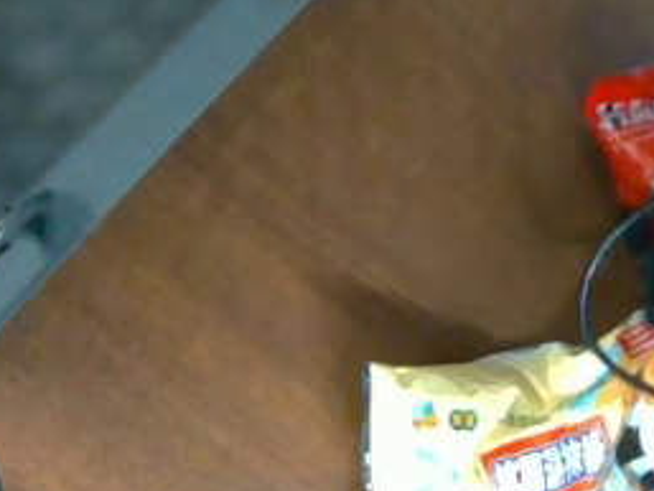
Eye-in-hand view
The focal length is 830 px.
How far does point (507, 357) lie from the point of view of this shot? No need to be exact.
491 millimeters.
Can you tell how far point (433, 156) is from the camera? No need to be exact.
509 millimeters.
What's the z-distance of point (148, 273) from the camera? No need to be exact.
471 millimeters.
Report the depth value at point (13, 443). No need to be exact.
452 millimeters.
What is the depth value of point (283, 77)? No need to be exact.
495 millimeters.
